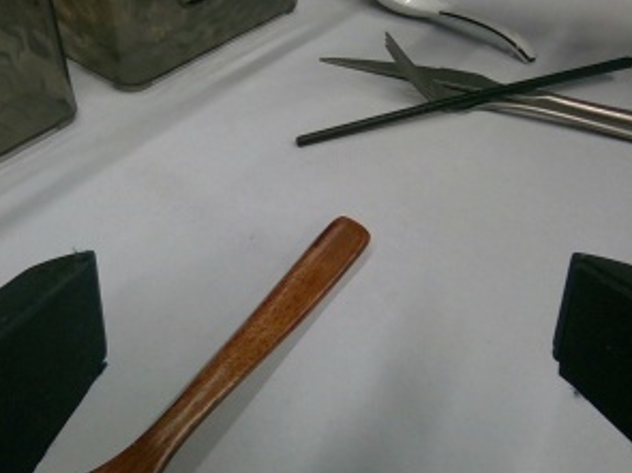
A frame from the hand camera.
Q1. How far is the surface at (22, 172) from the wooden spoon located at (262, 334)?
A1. 118 millimeters

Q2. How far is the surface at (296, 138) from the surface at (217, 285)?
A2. 90 millimeters

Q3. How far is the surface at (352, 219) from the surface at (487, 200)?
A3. 66 millimeters

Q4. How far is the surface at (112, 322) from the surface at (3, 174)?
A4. 83 millimeters

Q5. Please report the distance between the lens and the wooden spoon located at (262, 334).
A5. 139 millimeters

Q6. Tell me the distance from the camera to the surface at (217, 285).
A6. 156 millimeters

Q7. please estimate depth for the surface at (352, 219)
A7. 188 millimeters

